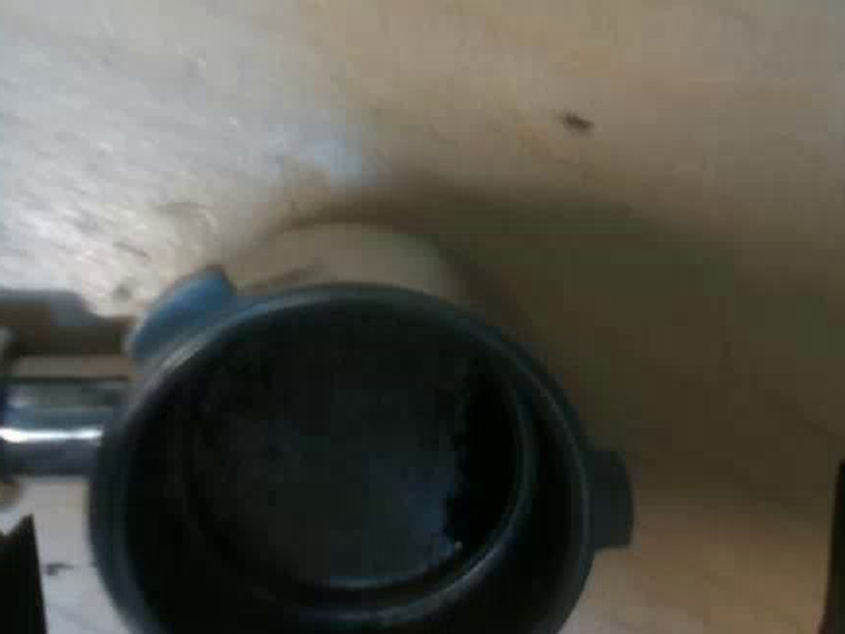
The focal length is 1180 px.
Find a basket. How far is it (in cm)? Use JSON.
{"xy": [344, 500], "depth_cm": 17.6}
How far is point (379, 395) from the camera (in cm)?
17.2
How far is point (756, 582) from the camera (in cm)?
17.9
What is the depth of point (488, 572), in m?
0.168
